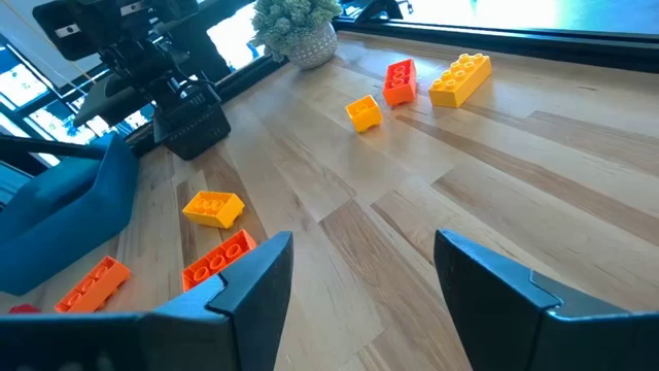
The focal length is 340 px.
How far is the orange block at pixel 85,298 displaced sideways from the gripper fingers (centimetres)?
25.8 centimetres left

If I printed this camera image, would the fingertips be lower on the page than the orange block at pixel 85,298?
no

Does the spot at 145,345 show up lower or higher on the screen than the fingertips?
lower

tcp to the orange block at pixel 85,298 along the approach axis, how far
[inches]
6.7 inches

